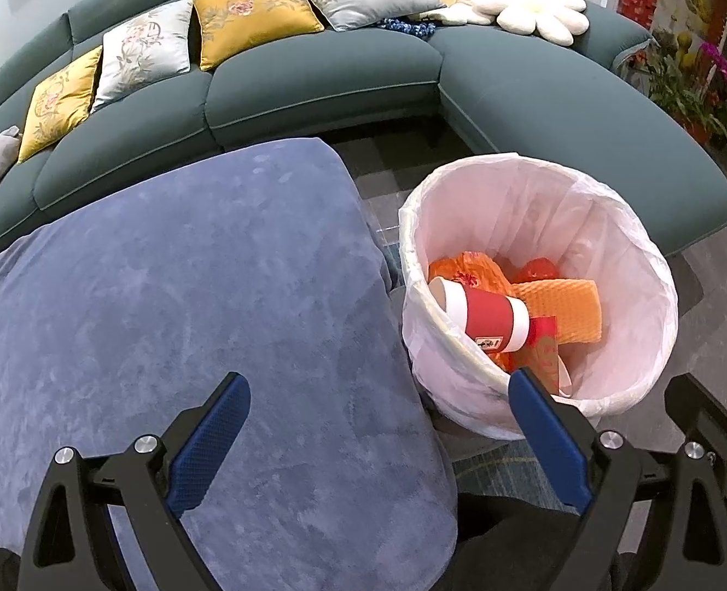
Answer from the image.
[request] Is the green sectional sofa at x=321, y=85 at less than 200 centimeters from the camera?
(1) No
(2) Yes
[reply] (2) Yes
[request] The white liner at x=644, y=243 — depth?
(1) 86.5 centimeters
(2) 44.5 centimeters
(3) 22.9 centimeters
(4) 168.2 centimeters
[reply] (3) 22.9 centimeters
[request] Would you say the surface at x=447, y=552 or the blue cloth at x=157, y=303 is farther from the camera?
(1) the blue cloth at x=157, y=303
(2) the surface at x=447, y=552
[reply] (1) the blue cloth at x=157, y=303
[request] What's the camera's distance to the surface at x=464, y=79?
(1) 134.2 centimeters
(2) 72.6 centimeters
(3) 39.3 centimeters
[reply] (2) 72.6 centimeters
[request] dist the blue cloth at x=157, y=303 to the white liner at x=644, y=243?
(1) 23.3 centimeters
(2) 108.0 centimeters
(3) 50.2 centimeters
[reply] (3) 50.2 centimeters
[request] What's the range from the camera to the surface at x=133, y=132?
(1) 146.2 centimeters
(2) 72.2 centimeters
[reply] (2) 72.2 centimeters
